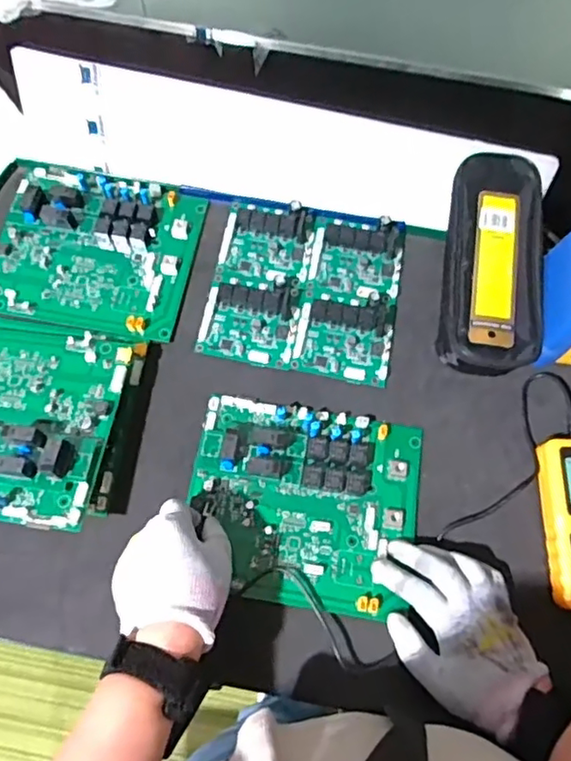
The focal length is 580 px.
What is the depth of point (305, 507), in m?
0.50
